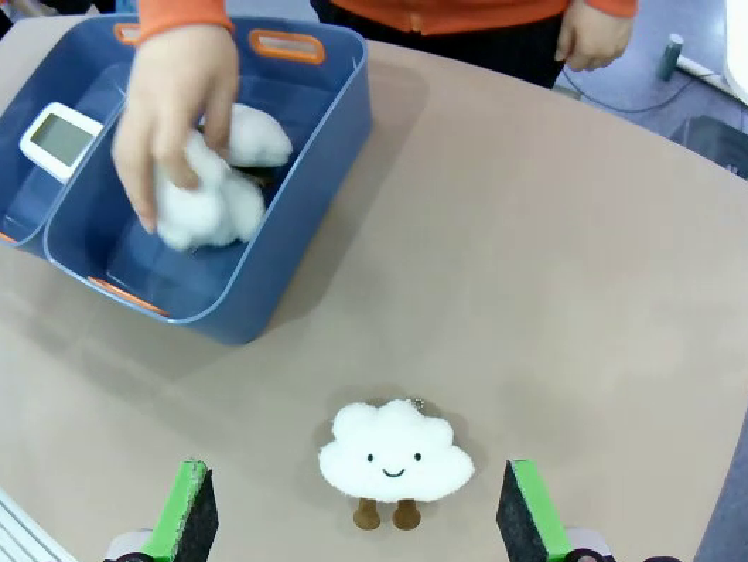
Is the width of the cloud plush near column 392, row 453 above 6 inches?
no
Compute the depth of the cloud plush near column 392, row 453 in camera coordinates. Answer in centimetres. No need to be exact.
33 centimetres
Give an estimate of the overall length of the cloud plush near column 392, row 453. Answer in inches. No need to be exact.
4 inches
